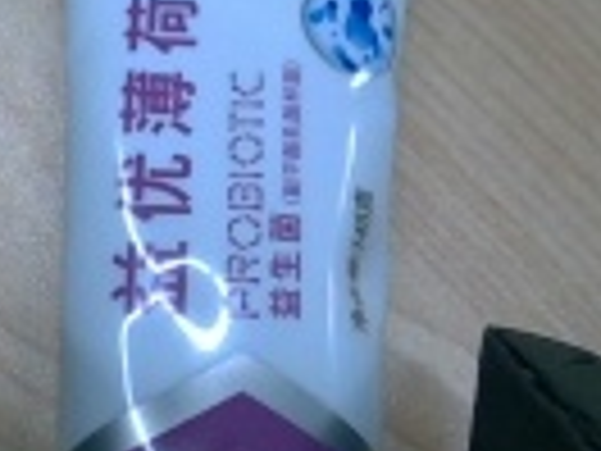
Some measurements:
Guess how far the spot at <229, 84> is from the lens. Approximately 11.5 centimetres
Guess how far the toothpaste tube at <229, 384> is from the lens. Approximately 10.3 centimetres
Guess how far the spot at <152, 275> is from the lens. Approximately 10.6 centimetres
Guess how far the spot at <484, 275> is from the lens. Approximately 13.0 centimetres
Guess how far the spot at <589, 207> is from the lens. Approximately 13.4 centimetres
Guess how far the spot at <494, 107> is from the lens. Approximately 13.6 centimetres
